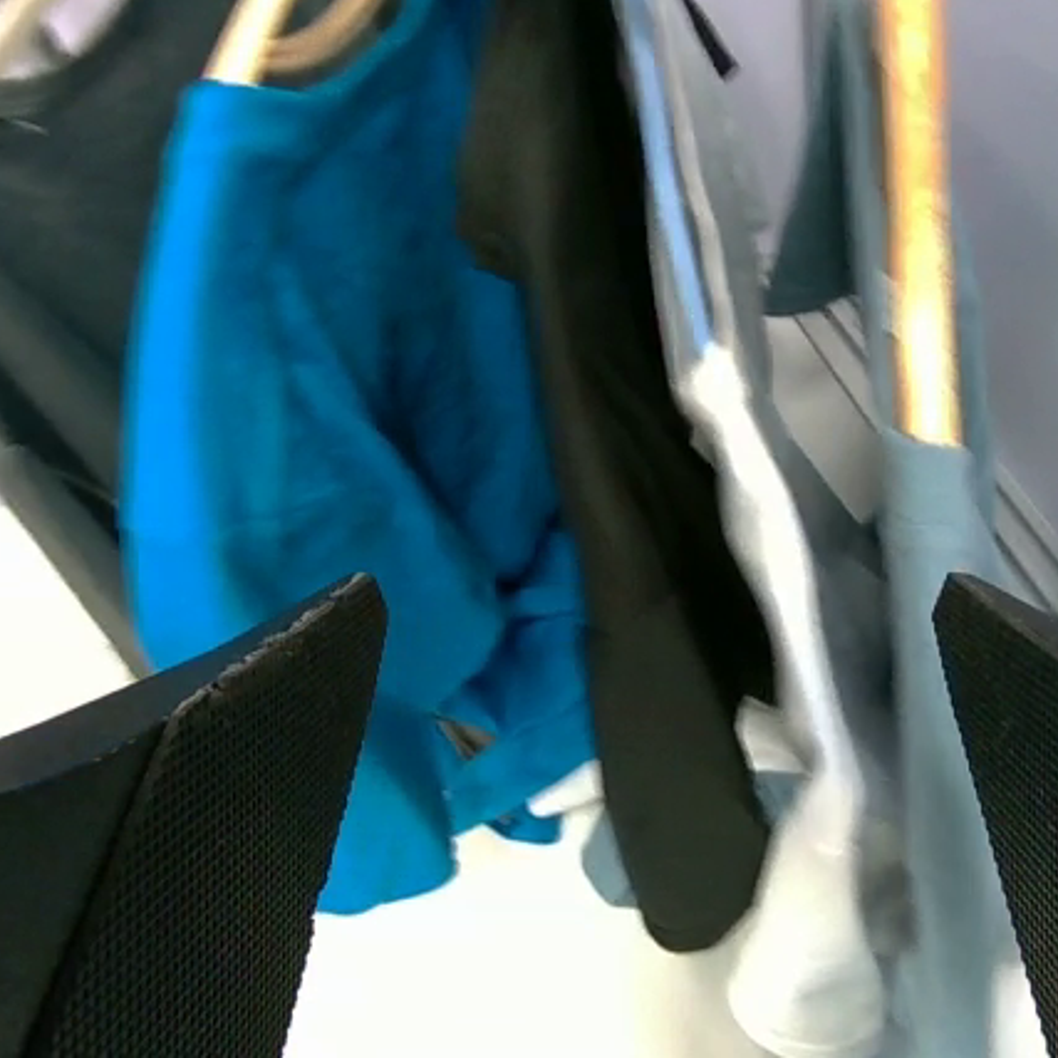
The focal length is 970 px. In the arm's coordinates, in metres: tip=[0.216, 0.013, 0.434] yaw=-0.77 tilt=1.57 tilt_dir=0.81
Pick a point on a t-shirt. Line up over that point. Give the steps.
T-shirt: pixel (551, 164)
Where the gripper would land: (754, 959)
Offset right in the image: about -0.028 m
Offset up in the image: about 0.138 m
Image right, in the arm's axes = (cos(yaw), sin(yaw)) = (cos(-0.77), sin(-0.77)) = (0.718, -0.696)
Image up, in the arm's axes = (-sin(yaw), cos(yaw)) = (0.696, 0.718)
Move = offset right * image right + offset up * image up = -0.028 * (0.718, -0.696) + 0.138 * (0.696, 0.718) = (0.076, 0.119) m
New position = tip + move = (0.216, 0.013) + (0.076, 0.119) = (0.292, 0.132) m
Distance to move = sqrt(0.076^2 + 0.119^2) = 0.141 m
Lined up before moving (within 0.02 m)? 0.141 >= 0.02, so no
